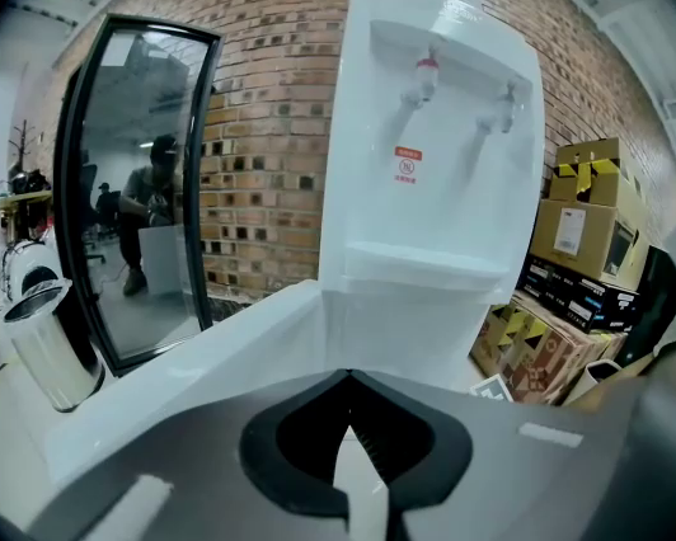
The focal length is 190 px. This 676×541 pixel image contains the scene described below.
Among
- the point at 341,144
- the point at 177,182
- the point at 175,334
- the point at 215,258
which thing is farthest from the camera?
the point at 215,258

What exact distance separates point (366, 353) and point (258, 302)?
0.20 metres

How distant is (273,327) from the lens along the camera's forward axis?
16.0 cm

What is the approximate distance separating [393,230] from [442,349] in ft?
0.78

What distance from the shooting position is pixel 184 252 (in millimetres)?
505

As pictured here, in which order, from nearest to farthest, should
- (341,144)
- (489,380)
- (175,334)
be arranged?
(341,144) < (489,380) < (175,334)

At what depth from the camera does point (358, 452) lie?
337mm

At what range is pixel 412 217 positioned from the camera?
0.23m

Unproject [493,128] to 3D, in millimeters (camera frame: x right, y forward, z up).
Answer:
(213, 184, 199)

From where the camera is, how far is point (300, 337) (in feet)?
0.68

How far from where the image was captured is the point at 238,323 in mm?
155

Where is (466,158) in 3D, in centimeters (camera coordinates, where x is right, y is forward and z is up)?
(16.8, 20.2, 15.0)

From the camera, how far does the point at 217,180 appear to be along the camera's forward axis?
1.908 ft

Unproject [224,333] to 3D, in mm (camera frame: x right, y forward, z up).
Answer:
(-92, 138, -50)

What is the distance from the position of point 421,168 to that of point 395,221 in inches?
2.97

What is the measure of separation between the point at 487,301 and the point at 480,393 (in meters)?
0.15

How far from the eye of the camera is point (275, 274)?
68.1cm

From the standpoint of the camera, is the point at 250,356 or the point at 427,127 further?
the point at 427,127

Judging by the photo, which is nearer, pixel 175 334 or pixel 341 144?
pixel 341 144

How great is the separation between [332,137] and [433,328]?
30.3cm

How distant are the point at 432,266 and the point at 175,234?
0.69m

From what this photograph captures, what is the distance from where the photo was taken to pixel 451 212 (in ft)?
0.74

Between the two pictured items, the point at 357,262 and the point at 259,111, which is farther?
the point at 259,111
